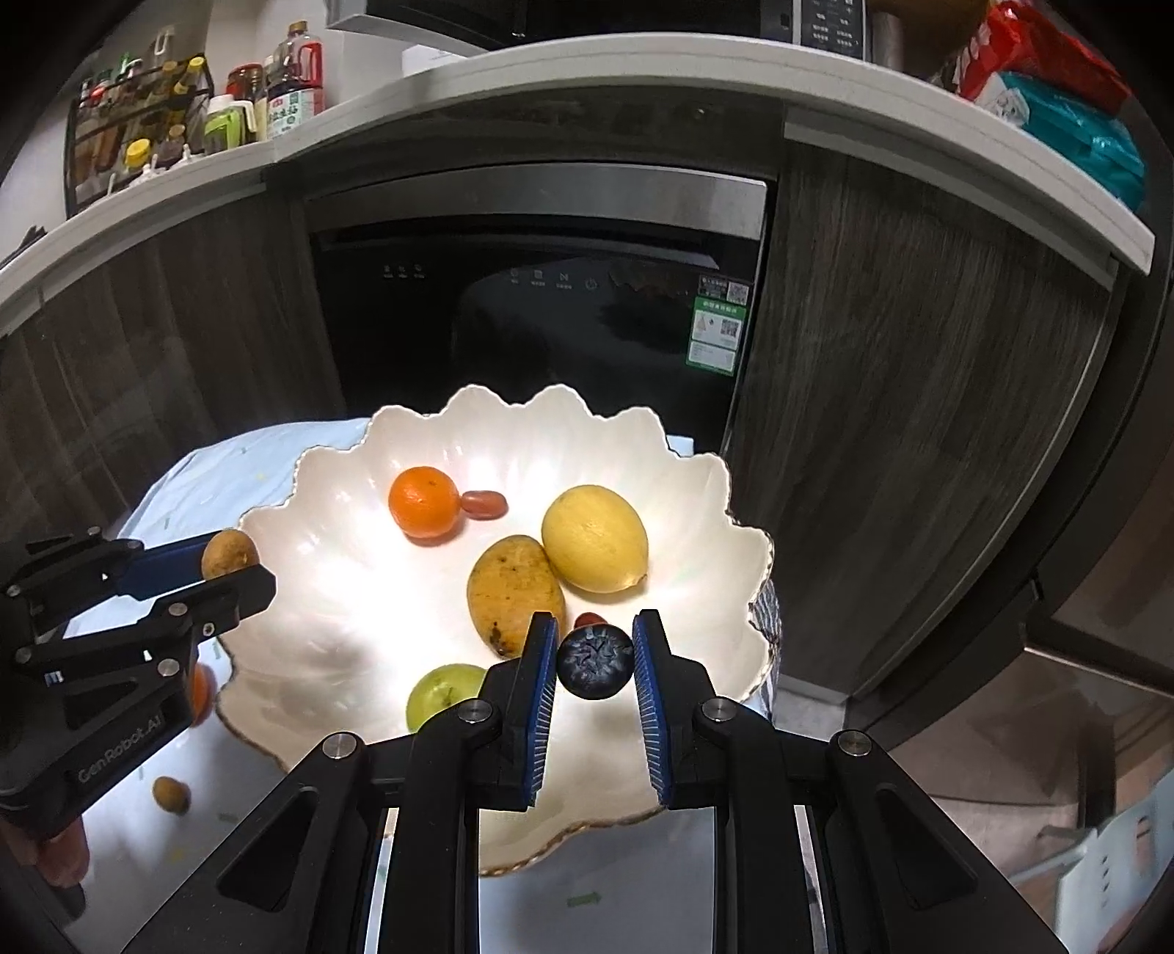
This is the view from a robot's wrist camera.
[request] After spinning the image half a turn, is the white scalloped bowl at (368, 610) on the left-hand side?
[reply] no
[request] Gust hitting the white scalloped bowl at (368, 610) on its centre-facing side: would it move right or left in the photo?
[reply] left
